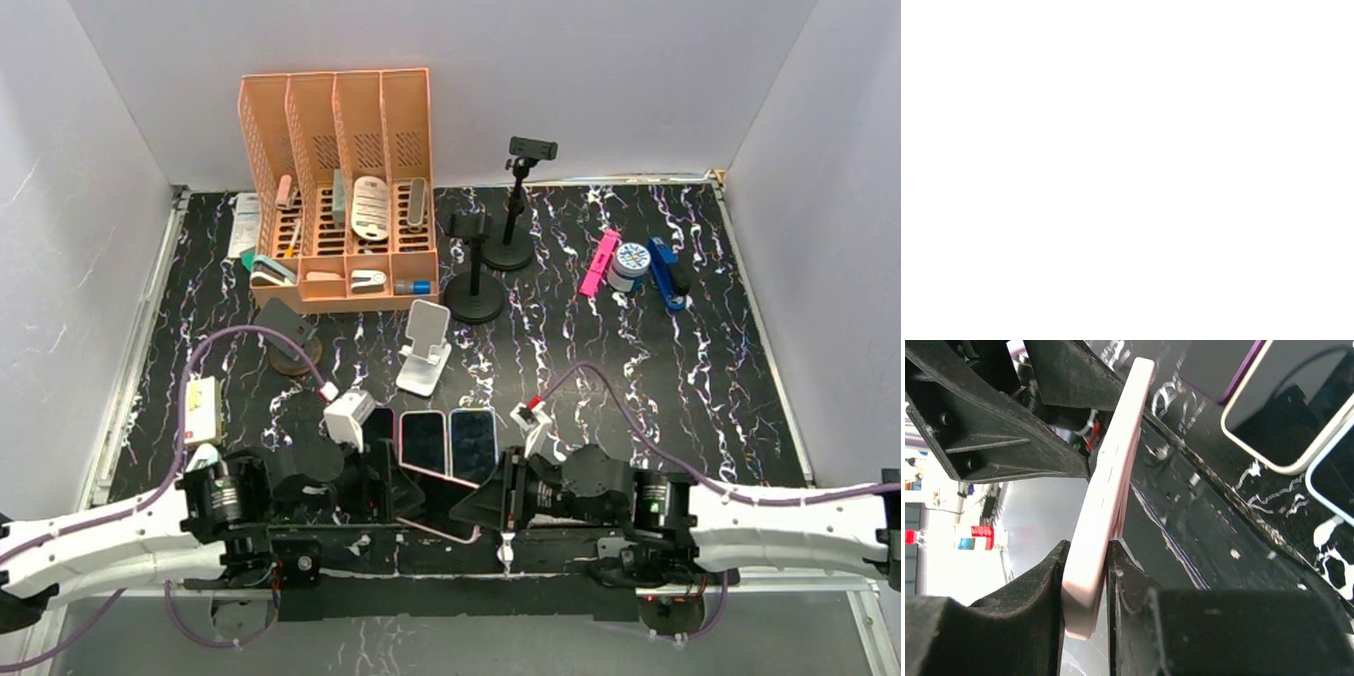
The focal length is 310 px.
1. What distance is the surface at (1126,414) from the camera at?
Options: 143 millimetres | 207 millimetres
143 millimetres
2. What's the distance between the surface at (1126,414) and the pink phone at pixel (1118,459)?
Options: 3 millimetres | 29 millimetres | 13 millimetres | 6 millimetres
29 millimetres
3. How far is the surface at (1051,392) to the surface at (1048,444)?
Options: 53 millimetres | 86 millimetres
86 millimetres
4. Which has more distance from the camera: the surface at (1051,392) or the pink phone at pixel (1118,459)?
Options: the surface at (1051,392) | the pink phone at pixel (1118,459)
the surface at (1051,392)
5. Hey, which is nearer the camera, the surface at (1048,444) or the surface at (1039,576)?
Options: the surface at (1039,576) | the surface at (1048,444)
the surface at (1039,576)
6. Does the camera see the surface at (1005,506) from a shorter distance than the surface at (1094,572)?
Options: Yes | No
No
7. Checking: how far is the surface at (1243,515) from my camera right now?
Options: 348 millimetres | 507 millimetres | 740 millimetres | 239 millimetres
239 millimetres
